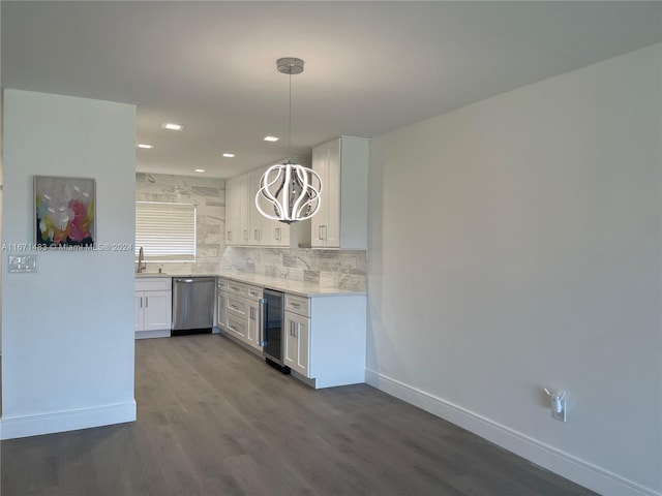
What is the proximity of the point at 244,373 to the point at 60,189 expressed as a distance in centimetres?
256

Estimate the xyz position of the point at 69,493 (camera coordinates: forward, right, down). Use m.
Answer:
(2.61, -1.40, 1.32)

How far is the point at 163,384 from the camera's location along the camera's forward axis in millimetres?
4594

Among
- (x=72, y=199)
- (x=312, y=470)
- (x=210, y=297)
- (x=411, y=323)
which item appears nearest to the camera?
(x=312, y=470)

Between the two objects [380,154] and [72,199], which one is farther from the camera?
[380,154]

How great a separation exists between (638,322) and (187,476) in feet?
8.60

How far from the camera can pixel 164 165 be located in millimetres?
6531

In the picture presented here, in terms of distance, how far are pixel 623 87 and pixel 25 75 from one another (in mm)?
3530

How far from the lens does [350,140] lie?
4.72 m

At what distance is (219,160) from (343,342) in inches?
113

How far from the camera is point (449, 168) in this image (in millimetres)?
3787

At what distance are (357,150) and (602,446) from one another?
3.19 meters

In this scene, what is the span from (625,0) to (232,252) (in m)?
6.70

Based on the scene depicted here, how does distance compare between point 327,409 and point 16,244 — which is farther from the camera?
point 327,409

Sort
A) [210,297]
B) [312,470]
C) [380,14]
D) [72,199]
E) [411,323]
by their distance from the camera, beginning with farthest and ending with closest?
[210,297], [411,323], [72,199], [312,470], [380,14]

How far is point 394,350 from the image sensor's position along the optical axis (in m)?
4.38

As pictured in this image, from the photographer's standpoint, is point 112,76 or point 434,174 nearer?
point 112,76

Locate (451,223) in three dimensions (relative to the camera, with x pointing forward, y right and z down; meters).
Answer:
(3.76, 0.93, -0.19)

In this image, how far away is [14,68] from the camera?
2.92 metres

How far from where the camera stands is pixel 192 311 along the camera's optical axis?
22.8 ft

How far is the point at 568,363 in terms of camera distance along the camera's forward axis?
2883 mm

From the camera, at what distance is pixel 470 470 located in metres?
2.92

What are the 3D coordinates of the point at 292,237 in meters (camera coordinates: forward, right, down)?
(5.73, -0.46, -0.13)
